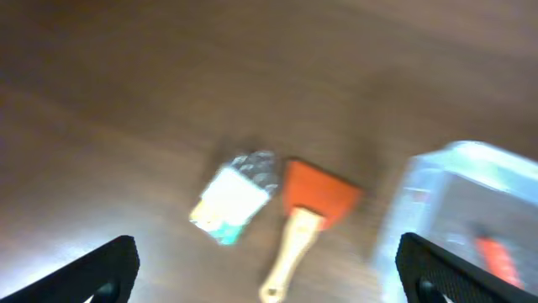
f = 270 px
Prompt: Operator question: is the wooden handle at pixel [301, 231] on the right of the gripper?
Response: Yes.

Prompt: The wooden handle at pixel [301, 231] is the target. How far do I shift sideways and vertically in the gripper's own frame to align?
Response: Right: 4.0 cm, down: 16.8 cm.

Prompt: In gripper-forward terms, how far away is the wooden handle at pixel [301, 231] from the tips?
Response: Approximately 19.4 cm.

